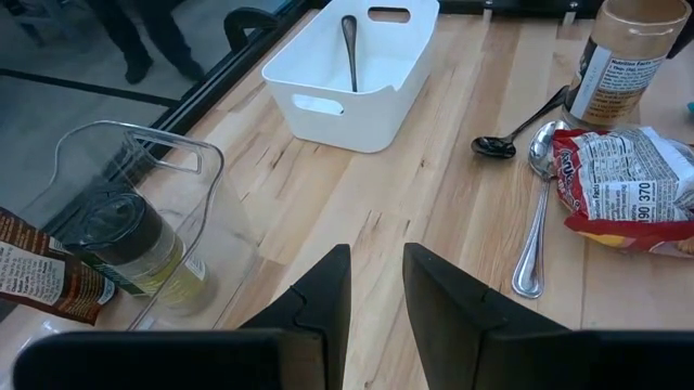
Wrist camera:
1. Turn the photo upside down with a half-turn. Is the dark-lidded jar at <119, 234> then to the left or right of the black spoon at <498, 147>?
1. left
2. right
2.
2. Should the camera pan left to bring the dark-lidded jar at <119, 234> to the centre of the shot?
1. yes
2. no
1.
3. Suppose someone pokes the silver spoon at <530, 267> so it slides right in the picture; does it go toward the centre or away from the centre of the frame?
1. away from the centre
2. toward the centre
1.
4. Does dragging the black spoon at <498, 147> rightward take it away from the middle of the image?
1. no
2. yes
2.
